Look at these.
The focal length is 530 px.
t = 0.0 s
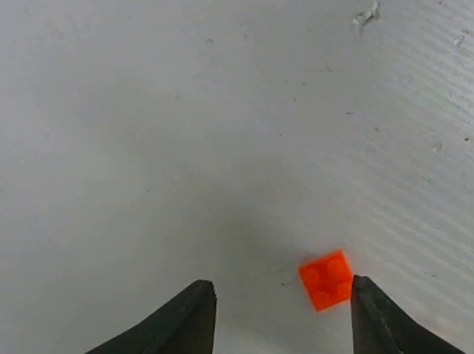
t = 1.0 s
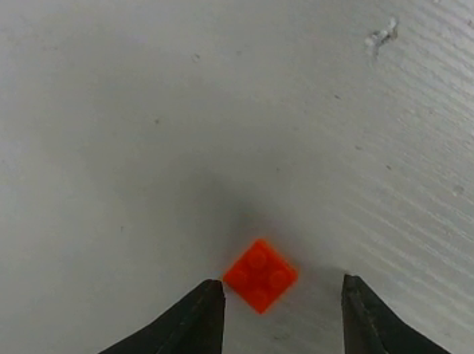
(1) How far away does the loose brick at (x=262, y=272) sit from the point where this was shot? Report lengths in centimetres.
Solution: roughly 15.3 cm
